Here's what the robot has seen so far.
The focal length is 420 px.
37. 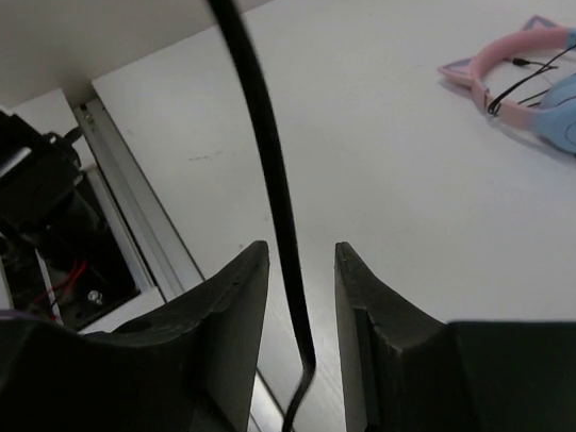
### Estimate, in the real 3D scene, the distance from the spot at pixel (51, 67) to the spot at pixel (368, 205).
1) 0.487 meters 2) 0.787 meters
1

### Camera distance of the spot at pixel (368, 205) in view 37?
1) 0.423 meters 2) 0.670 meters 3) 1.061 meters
1

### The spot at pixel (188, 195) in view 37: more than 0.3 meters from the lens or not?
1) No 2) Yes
2

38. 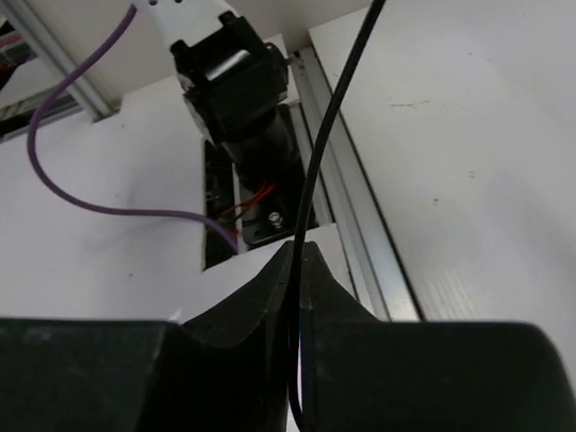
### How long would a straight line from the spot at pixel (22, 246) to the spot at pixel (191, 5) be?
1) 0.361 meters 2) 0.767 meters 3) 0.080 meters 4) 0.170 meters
1

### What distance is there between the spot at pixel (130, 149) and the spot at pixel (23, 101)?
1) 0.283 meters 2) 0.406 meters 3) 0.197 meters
2

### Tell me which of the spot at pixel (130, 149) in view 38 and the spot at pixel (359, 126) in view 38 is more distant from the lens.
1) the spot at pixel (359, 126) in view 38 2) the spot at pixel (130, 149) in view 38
2

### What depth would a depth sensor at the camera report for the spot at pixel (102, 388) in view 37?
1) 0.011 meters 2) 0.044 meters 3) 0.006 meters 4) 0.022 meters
2

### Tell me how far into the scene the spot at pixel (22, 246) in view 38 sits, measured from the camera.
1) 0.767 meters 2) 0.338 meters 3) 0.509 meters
3

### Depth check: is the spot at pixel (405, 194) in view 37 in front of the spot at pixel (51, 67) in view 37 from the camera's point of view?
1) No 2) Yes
2

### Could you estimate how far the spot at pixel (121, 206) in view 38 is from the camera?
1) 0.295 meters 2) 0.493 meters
2

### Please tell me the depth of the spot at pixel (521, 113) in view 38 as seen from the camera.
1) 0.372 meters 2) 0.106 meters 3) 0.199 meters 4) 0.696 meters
1

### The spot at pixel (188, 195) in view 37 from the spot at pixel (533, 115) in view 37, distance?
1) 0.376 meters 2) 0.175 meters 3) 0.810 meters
1

